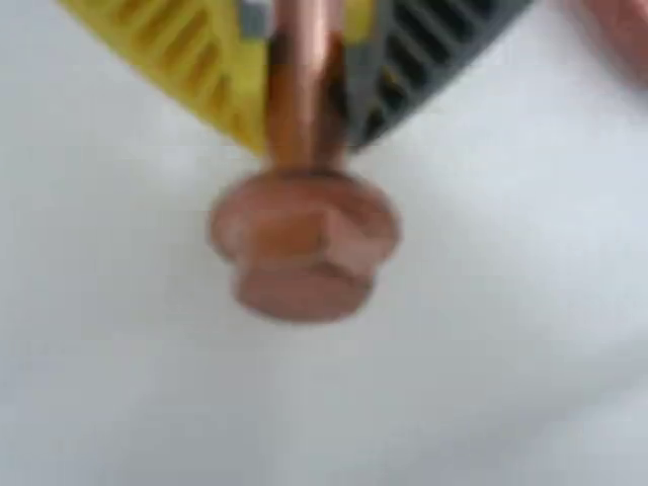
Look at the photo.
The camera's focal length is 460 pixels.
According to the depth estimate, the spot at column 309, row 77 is 86 mm from the camera.
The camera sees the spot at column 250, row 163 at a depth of 128 mm.
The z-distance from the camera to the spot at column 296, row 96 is 85 mm.
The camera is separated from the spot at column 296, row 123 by 84 mm.
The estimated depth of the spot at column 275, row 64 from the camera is 87 mm.
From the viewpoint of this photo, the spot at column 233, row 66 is 72 mm away.
